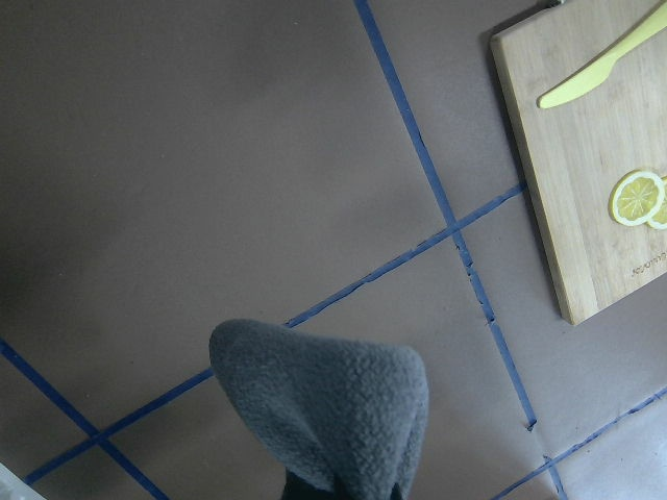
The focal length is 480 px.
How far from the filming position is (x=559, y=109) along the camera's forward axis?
0.444 m

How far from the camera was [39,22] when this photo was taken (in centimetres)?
33.1

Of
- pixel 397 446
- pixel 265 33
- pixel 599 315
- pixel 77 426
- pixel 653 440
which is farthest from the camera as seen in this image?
pixel 653 440

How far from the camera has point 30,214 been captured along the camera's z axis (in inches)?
14.69

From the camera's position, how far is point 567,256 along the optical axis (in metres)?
0.509

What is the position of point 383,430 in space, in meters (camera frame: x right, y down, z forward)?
(0.011, 0.042, 0.114)

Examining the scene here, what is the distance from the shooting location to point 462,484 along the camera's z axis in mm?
618

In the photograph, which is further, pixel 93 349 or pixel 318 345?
pixel 93 349

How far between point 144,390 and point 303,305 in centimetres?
16.7

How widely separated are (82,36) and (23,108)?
6.7 centimetres

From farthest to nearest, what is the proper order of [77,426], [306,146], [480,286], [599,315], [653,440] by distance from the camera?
[653,440]
[599,315]
[480,286]
[77,426]
[306,146]

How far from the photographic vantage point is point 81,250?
1.289ft

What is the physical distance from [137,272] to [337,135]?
0.206m

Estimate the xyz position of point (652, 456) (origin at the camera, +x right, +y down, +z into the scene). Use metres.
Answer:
(0.468, 0.300, 0.707)

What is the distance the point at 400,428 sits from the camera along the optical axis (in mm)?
114

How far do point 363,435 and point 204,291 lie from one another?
34.0 centimetres

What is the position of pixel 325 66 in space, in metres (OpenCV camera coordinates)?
(-0.007, -0.151, 0.392)

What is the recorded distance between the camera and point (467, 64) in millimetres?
422

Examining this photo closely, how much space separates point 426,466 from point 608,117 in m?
0.435

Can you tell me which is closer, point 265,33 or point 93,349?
point 265,33

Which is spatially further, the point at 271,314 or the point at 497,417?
the point at 497,417

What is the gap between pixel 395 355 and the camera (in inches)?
4.90

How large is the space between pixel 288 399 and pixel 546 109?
1.313 ft
